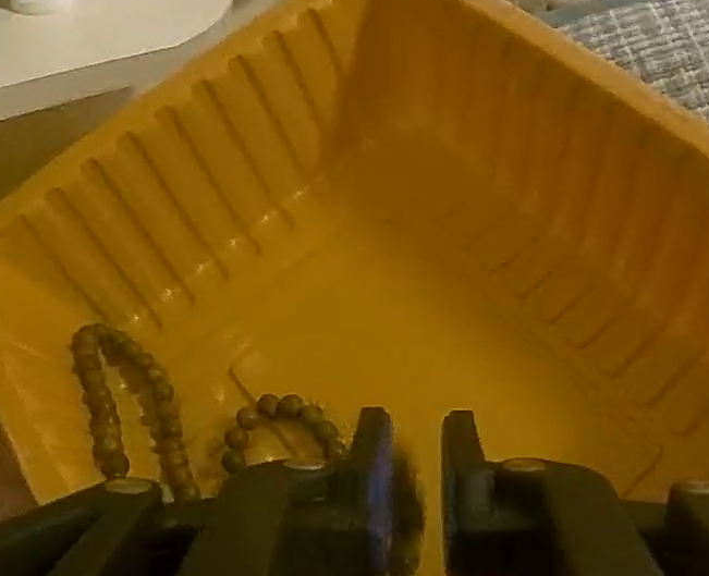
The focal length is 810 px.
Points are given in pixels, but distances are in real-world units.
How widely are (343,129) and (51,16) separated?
12.2 cm

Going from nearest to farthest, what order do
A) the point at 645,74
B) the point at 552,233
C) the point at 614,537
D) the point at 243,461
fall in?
1. the point at 614,537
2. the point at 243,461
3. the point at 552,233
4. the point at 645,74

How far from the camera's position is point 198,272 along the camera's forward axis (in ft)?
0.999

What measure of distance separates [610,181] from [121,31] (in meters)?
0.182

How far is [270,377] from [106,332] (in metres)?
0.062

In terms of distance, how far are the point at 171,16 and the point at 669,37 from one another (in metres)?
0.215

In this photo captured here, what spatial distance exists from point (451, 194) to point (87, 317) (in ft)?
0.458

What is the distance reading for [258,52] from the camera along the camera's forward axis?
0.914ft

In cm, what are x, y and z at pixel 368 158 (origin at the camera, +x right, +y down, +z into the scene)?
(0.5, -5.0, 31.8)

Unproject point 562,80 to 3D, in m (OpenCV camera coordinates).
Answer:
(0.064, -0.064, 0.245)

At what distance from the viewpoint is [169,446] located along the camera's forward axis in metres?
0.260

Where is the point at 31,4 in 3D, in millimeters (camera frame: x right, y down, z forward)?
(-126, -105, 286)

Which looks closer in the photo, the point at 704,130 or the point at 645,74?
the point at 704,130

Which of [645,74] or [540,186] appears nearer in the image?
[540,186]

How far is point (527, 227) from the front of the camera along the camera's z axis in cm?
28.6

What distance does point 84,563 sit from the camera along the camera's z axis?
78mm

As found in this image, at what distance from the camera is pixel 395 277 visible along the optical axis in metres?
0.287

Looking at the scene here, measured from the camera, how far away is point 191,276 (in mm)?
304

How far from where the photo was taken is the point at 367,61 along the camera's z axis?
30.4 cm

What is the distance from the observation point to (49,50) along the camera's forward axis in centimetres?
27.0

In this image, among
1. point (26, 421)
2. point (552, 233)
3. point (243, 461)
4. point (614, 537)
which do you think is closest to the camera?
point (614, 537)

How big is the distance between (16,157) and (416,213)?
17.9 cm
